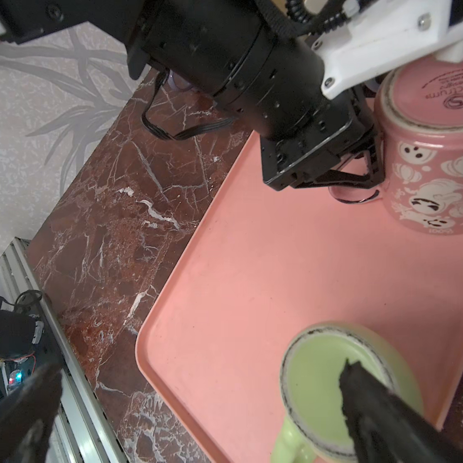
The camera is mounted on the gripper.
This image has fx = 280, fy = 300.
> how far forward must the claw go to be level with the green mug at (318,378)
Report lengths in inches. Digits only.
1.4
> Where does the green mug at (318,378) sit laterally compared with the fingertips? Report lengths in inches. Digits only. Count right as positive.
2.6
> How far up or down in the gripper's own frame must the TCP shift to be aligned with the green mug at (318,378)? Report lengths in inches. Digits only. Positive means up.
-2.2
